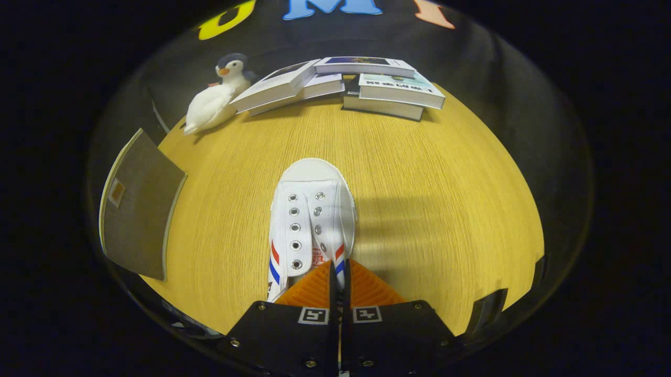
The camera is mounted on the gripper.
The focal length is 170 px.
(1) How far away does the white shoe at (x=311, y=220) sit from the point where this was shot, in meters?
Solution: 0.157 m
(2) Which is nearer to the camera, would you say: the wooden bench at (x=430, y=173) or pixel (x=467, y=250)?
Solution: pixel (x=467, y=250)
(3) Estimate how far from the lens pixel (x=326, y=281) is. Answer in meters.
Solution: 0.106 m
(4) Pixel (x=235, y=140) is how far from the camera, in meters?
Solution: 0.297 m
